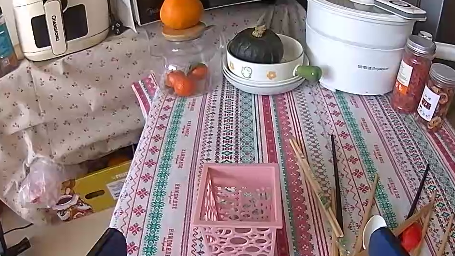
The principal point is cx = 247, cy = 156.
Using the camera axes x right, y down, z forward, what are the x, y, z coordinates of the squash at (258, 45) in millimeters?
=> (18, -189, 523)
